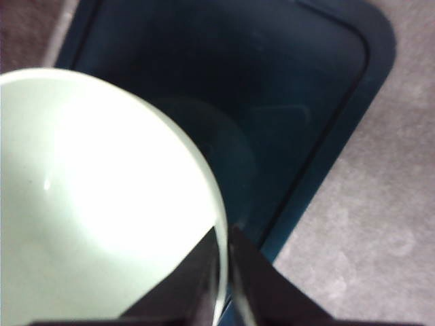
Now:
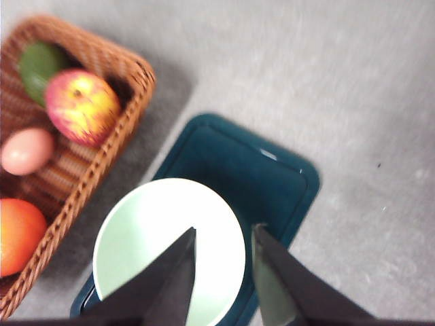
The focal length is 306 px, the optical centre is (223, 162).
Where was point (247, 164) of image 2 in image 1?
[237, 20]
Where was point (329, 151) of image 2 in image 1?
out of view
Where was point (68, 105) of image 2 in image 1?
out of view
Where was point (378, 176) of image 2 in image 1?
out of view
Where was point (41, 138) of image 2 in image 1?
out of view
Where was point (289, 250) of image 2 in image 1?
[320, 188]
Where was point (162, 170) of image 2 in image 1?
[69, 46]
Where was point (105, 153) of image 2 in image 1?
out of view
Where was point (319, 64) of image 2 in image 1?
out of view
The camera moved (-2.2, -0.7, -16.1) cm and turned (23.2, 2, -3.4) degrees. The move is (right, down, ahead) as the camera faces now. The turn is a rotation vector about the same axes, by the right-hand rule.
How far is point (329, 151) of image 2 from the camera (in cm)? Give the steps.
Same point in image 1: out of view, so can't triangulate
Depth by eye ≈ 33.1 cm
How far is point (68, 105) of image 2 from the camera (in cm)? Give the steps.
Same point in image 1: out of view, so can't triangulate
Depth by eye ≈ 29.3 cm
